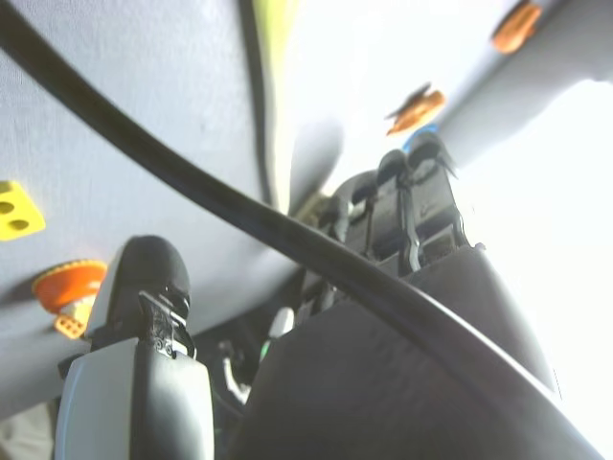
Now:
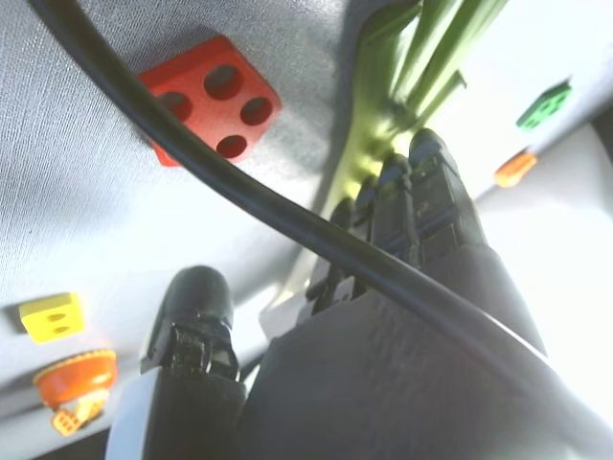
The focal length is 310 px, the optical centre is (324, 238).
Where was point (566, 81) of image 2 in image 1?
out of view
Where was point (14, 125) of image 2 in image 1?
out of view
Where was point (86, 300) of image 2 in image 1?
[35, 193]
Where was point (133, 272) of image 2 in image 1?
[69, 158]
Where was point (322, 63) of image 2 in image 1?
out of view
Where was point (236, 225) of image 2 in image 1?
[161, 95]
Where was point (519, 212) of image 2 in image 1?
[528, 86]
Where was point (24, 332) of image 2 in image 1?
out of view
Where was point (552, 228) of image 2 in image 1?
[566, 99]
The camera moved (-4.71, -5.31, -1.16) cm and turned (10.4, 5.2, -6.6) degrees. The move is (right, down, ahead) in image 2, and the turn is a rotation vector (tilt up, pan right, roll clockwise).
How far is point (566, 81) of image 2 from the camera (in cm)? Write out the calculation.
In image 1: out of view, so can't triangulate
Depth by eye ≈ 26.2 cm
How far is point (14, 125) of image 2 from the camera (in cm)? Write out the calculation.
In image 1: out of view, so can't triangulate
Depth by eye ≈ 8.6 cm
